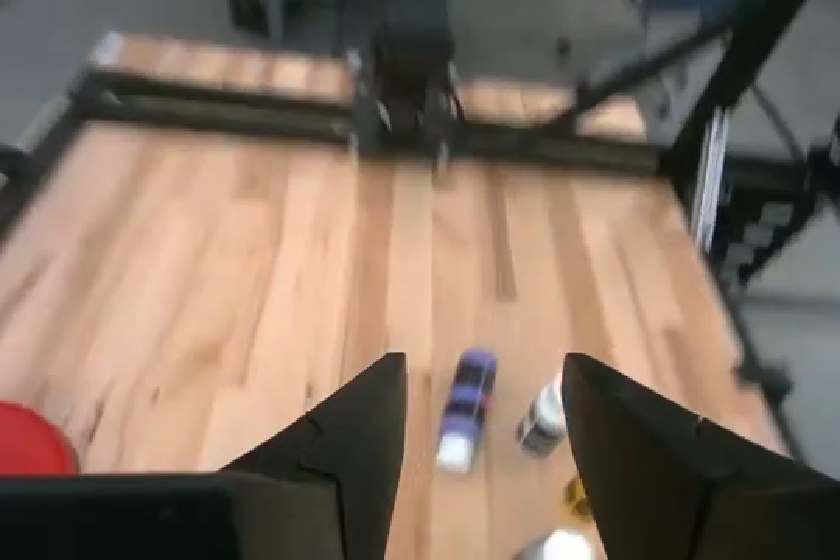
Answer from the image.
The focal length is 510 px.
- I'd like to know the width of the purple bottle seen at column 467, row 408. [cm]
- About 3.3 cm across.
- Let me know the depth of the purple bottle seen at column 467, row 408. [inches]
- Approximately 15.6 in.
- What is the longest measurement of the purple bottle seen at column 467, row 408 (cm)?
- It's about 10.1 cm long.
